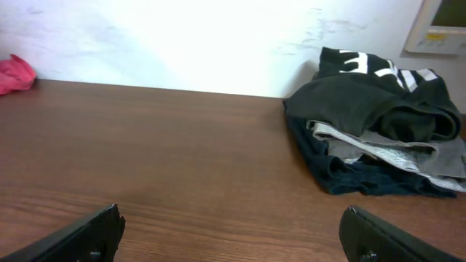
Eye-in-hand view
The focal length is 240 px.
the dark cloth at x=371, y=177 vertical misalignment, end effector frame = 5.2 in down.
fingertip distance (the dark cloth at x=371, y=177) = 12.5 in.
